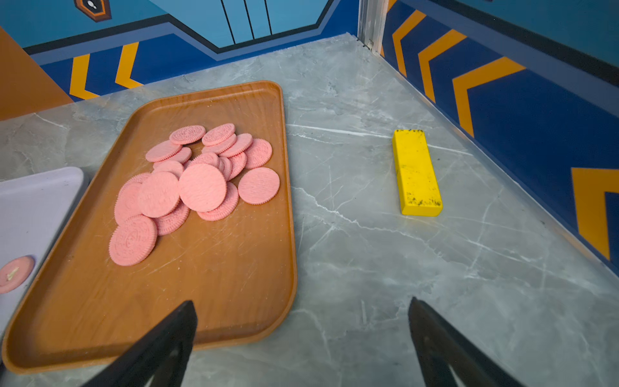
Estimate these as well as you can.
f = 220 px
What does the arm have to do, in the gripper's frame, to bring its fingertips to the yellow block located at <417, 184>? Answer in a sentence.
In the tool frame, the yellow block located at <417, 184> is offset from the fingertips by 10.2 cm right, 0.4 cm up and 11.4 cm forward.
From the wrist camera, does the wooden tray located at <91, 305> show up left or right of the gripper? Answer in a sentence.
Measured against the claw, the wooden tray lies left.
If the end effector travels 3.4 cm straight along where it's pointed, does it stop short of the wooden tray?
Yes
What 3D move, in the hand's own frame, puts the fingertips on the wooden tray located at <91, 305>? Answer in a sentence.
The hand-frame displacement from the fingertips to the wooden tray located at <91, 305> is 17.4 cm left, 7.2 cm down and 5.5 cm forward.
